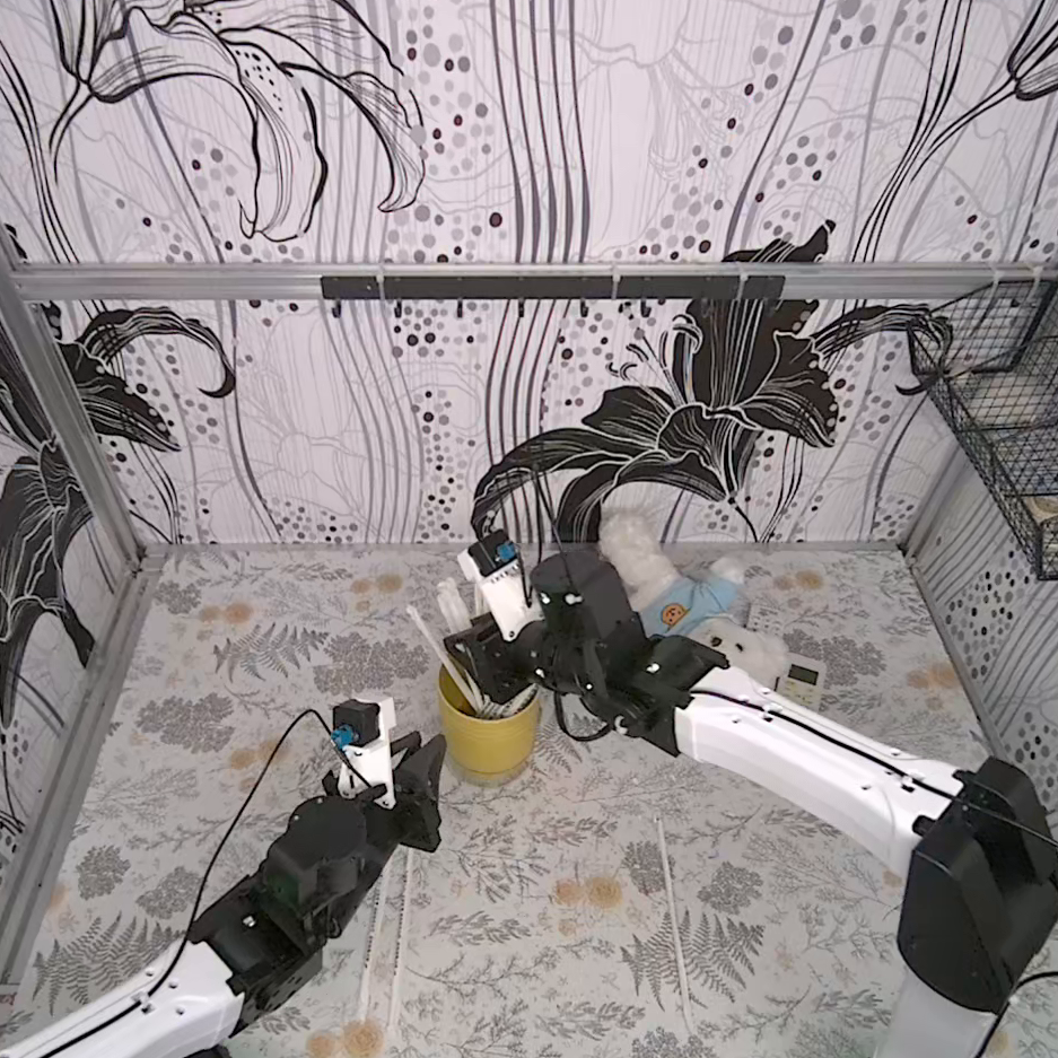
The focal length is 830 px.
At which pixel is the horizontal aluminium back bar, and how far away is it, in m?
(538, 280), 0.963 m
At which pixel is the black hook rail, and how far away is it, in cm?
(330, 287), 92.5 cm
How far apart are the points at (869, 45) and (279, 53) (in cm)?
56.1
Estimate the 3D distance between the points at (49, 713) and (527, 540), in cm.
70.8
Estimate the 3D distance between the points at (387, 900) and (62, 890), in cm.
36.5
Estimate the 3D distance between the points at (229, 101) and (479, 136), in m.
0.248
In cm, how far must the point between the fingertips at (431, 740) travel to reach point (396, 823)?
11.2
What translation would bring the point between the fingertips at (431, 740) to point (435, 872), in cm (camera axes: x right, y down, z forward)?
-0.4, 16.6, 13.2
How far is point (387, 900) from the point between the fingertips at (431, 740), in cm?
22.6
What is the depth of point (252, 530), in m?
1.253
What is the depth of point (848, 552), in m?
1.245
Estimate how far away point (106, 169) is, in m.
0.856
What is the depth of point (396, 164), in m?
0.860
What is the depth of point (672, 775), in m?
1.000
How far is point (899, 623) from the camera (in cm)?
114.8
